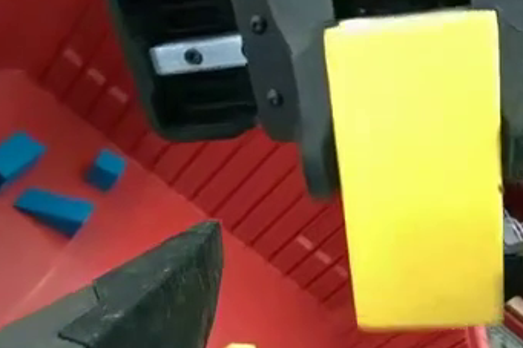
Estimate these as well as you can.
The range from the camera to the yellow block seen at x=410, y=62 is 8.9 centimetres.
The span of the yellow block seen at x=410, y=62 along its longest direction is 6.0 centimetres.
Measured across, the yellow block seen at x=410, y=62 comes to 3.0 centimetres.
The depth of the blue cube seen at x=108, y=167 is 53.5 centimetres.
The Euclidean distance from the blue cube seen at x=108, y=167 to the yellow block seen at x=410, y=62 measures 51.1 centimetres.
